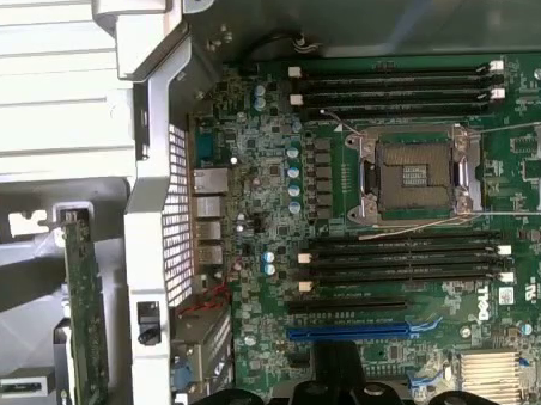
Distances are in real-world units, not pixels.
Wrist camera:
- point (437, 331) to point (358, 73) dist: 205 mm
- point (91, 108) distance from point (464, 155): 296 mm
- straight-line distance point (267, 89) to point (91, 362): 233 mm
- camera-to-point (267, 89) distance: 358 mm
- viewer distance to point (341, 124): 355 mm
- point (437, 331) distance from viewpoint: 351 mm
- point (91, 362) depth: 329 mm
